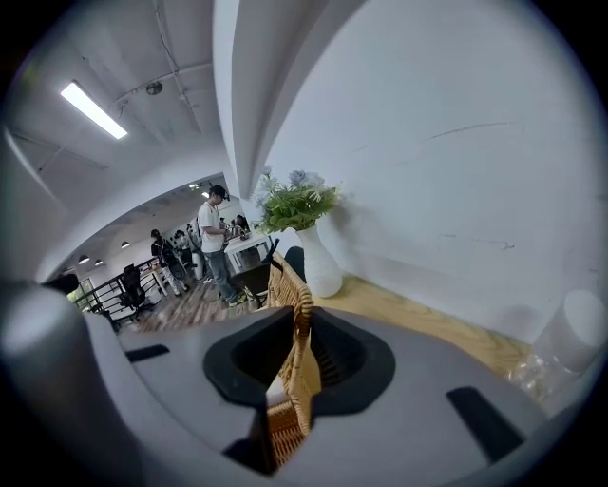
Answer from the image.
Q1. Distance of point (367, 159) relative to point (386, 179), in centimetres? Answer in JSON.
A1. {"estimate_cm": 5.6}

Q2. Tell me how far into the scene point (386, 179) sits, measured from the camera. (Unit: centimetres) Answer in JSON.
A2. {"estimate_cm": 22.9}

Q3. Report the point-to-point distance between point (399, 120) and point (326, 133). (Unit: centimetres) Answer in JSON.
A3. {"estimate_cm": 19.1}

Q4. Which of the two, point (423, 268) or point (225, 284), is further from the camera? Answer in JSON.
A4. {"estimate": "point (225, 284)"}

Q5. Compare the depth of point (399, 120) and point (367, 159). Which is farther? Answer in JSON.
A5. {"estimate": "point (367, 159)"}

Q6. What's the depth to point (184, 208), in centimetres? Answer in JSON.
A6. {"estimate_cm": 380.7}

